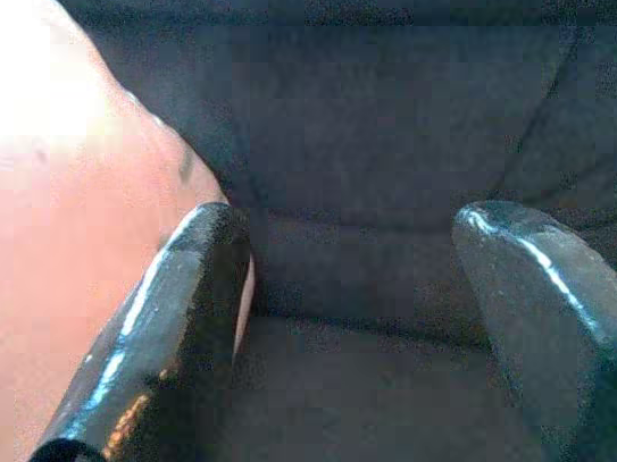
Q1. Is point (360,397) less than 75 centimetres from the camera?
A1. yes

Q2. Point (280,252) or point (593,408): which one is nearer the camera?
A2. point (593,408)

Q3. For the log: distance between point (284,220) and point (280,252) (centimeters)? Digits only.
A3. 3.6

